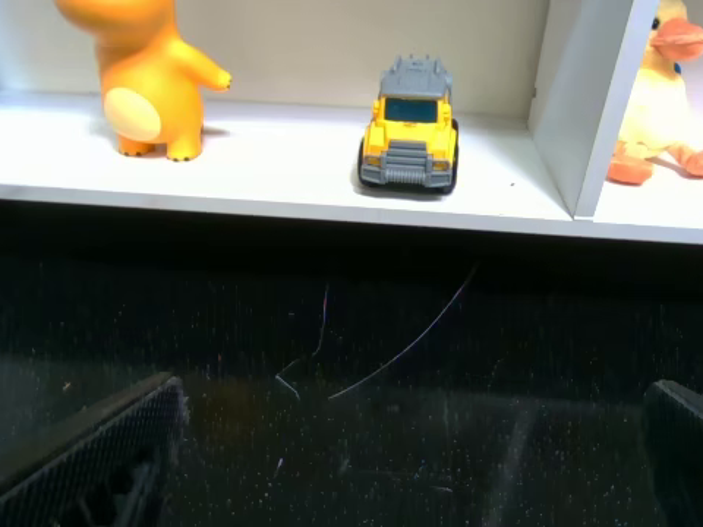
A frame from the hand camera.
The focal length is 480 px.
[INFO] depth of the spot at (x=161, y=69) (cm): 32.1
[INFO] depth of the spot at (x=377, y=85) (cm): 43.5
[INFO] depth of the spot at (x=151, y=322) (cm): 34.8
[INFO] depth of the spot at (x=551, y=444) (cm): 26.0
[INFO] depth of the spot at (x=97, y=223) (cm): 46.2
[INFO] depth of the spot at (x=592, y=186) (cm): 27.5
